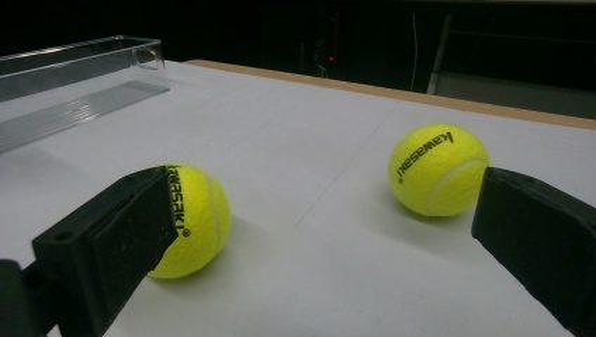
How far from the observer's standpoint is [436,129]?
0.202 meters

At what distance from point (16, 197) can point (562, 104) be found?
5.749 ft

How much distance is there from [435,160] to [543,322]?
0.101m

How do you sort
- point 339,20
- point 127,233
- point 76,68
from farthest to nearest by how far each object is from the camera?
point 339,20 → point 76,68 → point 127,233

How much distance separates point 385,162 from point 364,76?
62.29 inches

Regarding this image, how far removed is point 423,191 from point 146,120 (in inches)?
13.17

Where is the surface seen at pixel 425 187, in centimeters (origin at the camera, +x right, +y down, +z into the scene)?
(8.2, 1.2, 19.6)

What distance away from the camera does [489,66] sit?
1358 mm

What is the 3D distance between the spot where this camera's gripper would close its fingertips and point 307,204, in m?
0.131

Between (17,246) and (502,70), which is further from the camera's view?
(502,70)

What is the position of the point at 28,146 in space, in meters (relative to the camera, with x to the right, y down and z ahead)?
(-0.289, -0.023, 0.326)

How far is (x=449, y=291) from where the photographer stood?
0.576ft

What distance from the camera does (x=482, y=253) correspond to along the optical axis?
0.198 meters

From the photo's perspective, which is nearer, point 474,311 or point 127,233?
point 127,233

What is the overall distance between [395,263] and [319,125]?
203mm

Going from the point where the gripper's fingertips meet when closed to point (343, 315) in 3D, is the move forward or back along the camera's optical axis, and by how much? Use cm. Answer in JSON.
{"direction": "forward", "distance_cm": 5.2}

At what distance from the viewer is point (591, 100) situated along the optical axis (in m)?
1.255

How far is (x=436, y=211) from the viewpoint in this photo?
0.204 meters

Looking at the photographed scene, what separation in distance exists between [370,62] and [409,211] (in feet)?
5.292

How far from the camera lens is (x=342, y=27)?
1758 mm

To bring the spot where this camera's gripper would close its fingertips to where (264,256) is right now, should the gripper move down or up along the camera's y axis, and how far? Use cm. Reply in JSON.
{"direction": "down", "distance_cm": 5.1}

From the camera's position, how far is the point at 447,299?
0.171 m

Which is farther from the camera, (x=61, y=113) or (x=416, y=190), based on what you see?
(x=61, y=113)

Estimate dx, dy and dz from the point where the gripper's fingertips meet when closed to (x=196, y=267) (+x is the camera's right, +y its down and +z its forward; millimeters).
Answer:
(-66, 49, 59)

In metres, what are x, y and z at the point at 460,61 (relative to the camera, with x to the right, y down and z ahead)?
(0.749, -0.494, 1.397)

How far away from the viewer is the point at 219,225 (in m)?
0.171

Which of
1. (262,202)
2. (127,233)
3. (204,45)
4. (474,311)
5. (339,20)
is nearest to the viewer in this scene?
(127,233)
